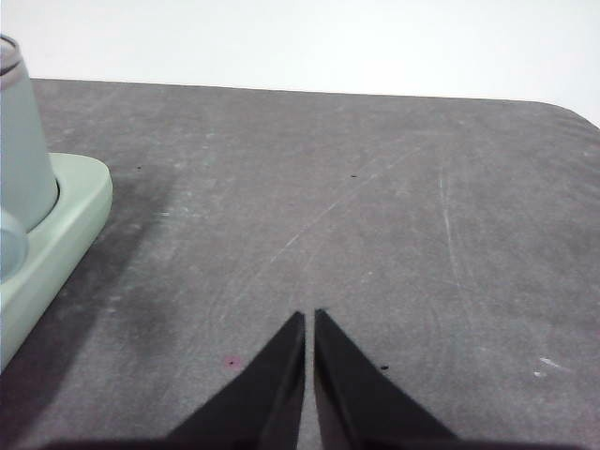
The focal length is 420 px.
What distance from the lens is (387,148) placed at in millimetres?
516

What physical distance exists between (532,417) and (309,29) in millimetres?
583

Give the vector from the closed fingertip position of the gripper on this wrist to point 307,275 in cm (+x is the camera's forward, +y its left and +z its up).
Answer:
(19.2, 0.1, -0.9)

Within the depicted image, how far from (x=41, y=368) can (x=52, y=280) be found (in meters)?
0.049

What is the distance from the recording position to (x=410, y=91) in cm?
68.7

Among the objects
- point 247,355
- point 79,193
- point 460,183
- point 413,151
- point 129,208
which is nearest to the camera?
point 247,355

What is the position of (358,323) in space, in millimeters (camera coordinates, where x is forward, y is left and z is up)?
(278, -34, -66)

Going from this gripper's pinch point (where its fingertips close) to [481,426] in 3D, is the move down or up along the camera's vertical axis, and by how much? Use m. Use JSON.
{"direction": "down", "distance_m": 0.077}

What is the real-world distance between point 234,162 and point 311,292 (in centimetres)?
21.5

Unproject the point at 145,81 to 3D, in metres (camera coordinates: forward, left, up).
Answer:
(0.676, 0.257, 0.227)

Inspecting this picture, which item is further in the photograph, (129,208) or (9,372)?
(129,208)

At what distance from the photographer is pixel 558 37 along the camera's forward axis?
64.1cm

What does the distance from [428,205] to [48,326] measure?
0.324 meters

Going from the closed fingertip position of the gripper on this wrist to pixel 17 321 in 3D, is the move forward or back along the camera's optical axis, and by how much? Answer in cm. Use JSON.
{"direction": "forward", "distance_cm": 9.1}

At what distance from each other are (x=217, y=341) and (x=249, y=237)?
10.9 centimetres

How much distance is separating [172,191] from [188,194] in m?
0.017

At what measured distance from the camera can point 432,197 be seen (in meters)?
0.424

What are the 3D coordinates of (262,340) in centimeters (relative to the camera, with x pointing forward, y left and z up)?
(26.2, 2.8, -7.3)

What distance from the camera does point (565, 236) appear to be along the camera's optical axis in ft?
1.241

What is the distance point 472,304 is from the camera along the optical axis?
11.78 inches

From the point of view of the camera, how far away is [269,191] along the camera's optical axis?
41.5 cm

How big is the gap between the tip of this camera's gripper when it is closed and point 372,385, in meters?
0.044

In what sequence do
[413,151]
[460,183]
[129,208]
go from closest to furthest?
[129,208] → [460,183] → [413,151]

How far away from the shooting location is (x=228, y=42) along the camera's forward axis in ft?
2.125

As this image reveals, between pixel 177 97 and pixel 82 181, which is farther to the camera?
pixel 177 97

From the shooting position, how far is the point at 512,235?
373mm

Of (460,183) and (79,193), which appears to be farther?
(460,183)
